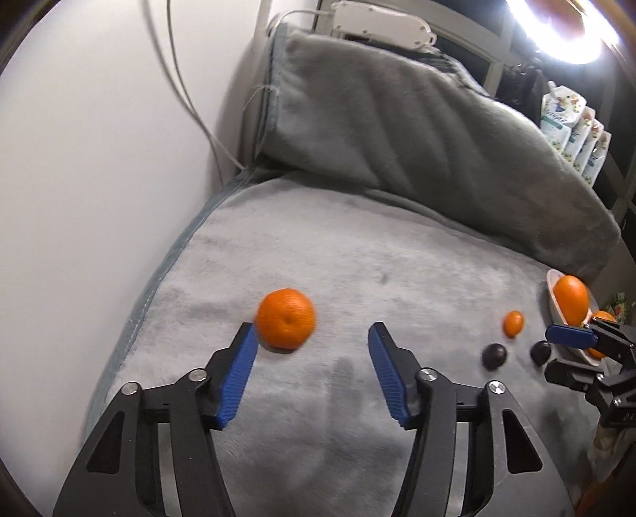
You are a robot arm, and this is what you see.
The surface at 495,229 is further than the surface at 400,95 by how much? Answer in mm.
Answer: 86 mm.
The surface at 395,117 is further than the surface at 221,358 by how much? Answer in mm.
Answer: 148 mm.
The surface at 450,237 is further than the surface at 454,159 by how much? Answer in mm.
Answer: 39 mm.
